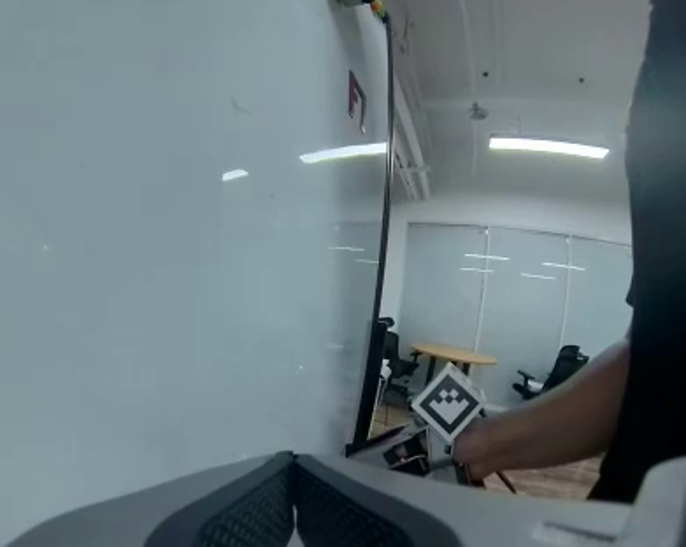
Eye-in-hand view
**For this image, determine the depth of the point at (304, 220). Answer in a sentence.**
The distance between the camera and the point at (304, 220) comes out to 18.9 cm.

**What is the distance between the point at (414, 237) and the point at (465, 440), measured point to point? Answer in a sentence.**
Going straight from the point at (414, 237) to the point at (465, 440) covers 362.7 cm.

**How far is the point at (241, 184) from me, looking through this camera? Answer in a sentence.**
In camera coordinates, the point at (241, 184) has a depth of 12.9 cm.

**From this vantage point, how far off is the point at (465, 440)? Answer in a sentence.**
By my estimate, the point at (465, 440) is 27.5 cm from the camera.

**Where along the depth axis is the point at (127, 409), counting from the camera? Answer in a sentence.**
The z-distance from the camera to the point at (127, 409) is 6.9 cm.

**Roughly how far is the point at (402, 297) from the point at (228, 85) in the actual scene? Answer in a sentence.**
Going straight from the point at (402, 297) to the point at (228, 85) covers 367.8 cm.

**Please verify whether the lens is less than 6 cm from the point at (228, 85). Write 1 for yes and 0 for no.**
0

